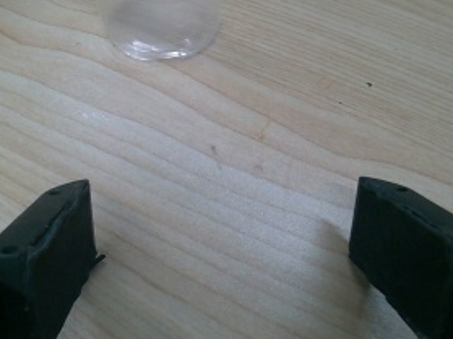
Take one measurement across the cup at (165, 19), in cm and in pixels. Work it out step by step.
Actual size ≈ 5.1 cm
Edges: (103, 19), (218, 19)
Size in the image = 218 − 103 = 115 px
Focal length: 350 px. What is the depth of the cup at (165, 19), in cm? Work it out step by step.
Depth = focal length × actual size ÷ size in the image = 350 × 5.1 ÷ 115 = 15.5 cm
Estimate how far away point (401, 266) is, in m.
0.071
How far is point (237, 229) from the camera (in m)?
0.107
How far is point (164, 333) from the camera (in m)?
0.092
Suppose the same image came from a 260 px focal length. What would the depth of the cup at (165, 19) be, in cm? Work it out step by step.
Depth = focal length × actual size ÷ size in the image = 260 × 5.1 ÷ 115 = 11.5 cm
